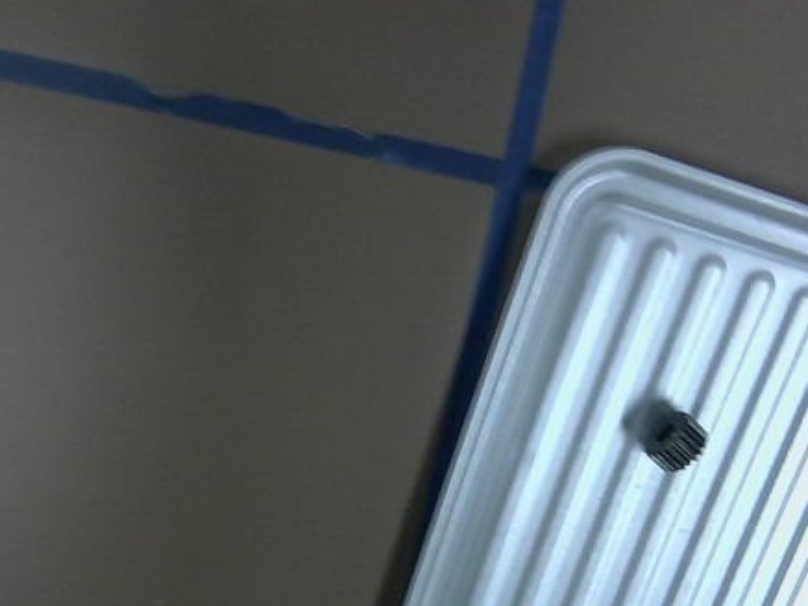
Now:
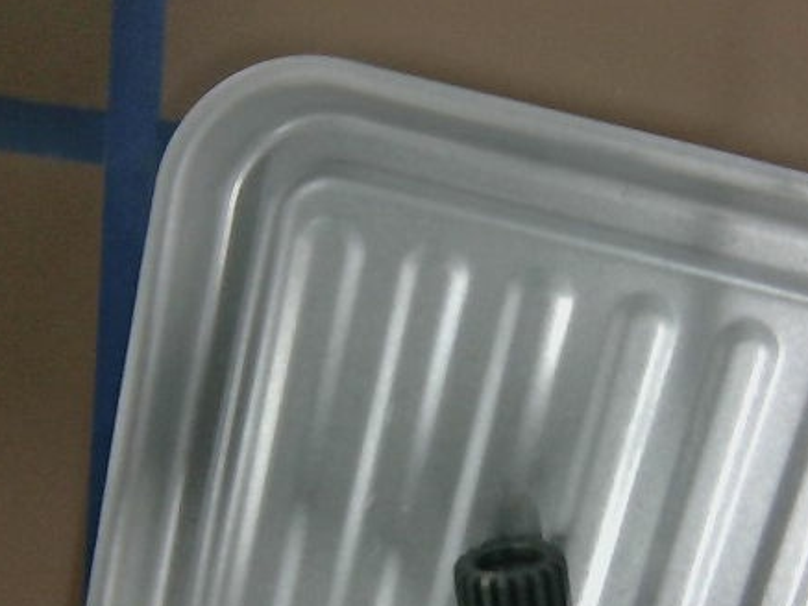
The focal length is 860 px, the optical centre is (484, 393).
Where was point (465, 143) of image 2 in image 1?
[686, 191]
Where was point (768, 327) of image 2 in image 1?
out of view
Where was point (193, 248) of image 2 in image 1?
[546, 234]
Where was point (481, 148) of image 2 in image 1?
[694, 194]
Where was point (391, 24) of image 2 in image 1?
[654, 128]
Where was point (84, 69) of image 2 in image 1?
[493, 136]
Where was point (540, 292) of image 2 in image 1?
[712, 267]
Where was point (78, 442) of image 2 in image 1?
[461, 331]
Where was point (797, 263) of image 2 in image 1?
out of view
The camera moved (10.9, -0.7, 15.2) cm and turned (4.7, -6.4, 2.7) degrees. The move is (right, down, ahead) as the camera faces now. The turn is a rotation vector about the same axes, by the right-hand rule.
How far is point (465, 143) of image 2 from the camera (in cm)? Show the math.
Same point in image 1: (686, 191)
Lens distortion: small
Corrected for the turn = (686, 191) rotated by (-4.7, 6.4, -2.7) degrees = (778, 247)
Shift in x = 778 - 465 = 313 px
Pixels from centre = 778 - 484 = 294 px
Depth = (focal length · move right - pixels from centre · move ahead) / shift = (860 · 10.9 - 294 · 15.2) / 313 = (9374 - 4468.8) / 313 = 4905.2 / 313 = 15.7 cm
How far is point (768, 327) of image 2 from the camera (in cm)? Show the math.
Same point in image 1: out of view, so can't triangulate
Estimated depth ≈ 16.0 cm
